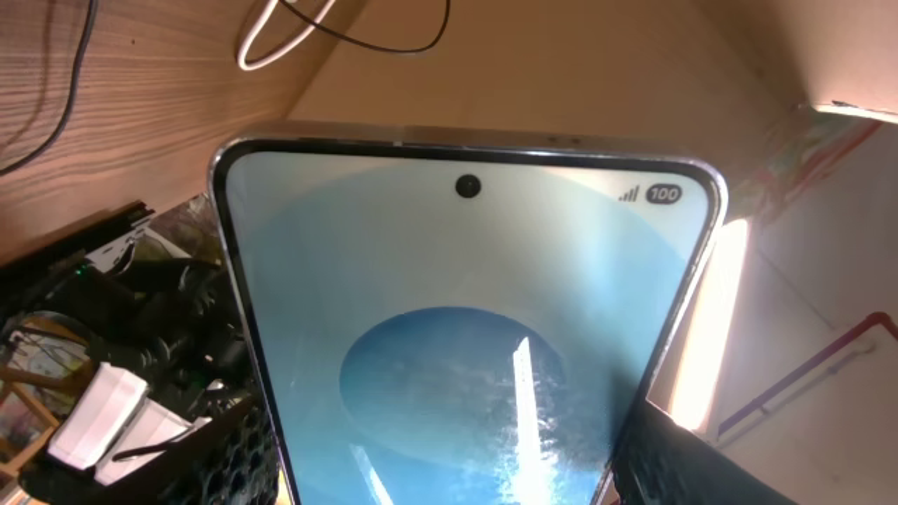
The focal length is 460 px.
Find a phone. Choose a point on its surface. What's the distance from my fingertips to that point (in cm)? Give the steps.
Where the fingertips would meet: pixel (445, 414), depth ≈ 9.5 cm
Phone: pixel (463, 261), depth ≈ 6.8 cm
Forward = object depth - fingertip depth = 6.8 - 9.5 = -2.7 cm
Right of the fingertips ≈ 0.3 cm
Down from the fingertips ≈ -3.3 cm
Total distance = √(forward² + right² + down²) = √((-2.7)² + 0.3² + (-3.3)²) = 4.3 cm
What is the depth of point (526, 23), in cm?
81.5
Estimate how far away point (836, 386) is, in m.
2.406
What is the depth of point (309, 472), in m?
0.095
